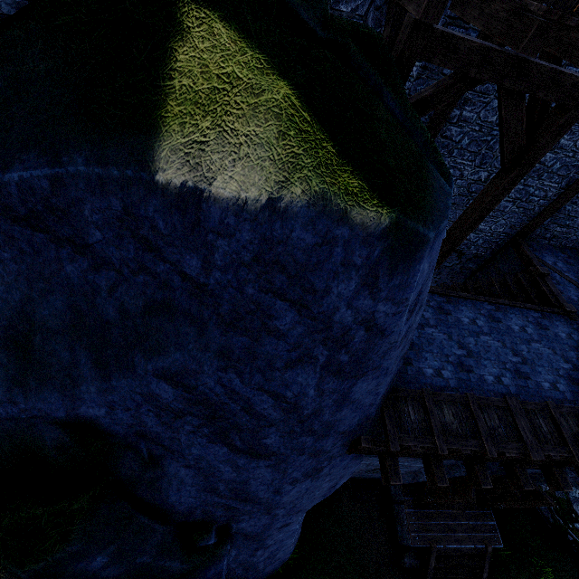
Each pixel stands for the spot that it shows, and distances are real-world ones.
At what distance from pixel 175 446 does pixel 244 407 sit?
127 centimetres

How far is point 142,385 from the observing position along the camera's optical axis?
3516 mm

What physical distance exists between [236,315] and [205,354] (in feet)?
2.14

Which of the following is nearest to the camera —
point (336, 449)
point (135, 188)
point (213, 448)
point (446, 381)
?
point (135, 188)

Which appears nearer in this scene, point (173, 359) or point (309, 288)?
point (309, 288)

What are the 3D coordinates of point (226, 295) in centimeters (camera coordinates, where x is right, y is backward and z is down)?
(-65, -301, 6)

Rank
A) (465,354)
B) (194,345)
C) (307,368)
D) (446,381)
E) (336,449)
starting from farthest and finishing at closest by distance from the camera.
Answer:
(465,354) > (446,381) > (336,449) > (307,368) > (194,345)

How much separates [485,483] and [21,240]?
8.47m

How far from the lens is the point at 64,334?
330cm

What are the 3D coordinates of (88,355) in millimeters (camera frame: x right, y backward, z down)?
(-2355, -3387, 767)

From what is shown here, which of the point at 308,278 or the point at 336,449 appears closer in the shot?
the point at 308,278

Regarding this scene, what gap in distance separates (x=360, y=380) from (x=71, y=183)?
4.08m

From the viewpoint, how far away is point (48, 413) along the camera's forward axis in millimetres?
3574

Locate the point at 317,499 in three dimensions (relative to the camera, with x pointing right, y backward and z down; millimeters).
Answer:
(592, -6215, 4515)

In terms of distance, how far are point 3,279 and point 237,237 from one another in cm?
253

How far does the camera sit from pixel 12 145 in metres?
2.55

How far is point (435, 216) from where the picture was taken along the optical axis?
325 cm

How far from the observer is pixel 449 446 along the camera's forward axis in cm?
522

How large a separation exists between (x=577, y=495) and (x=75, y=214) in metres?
15.3

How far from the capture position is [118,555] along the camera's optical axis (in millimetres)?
4117

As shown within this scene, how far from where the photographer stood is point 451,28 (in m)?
6.01

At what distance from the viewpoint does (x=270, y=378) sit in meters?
3.56

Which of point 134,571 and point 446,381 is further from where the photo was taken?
point 446,381
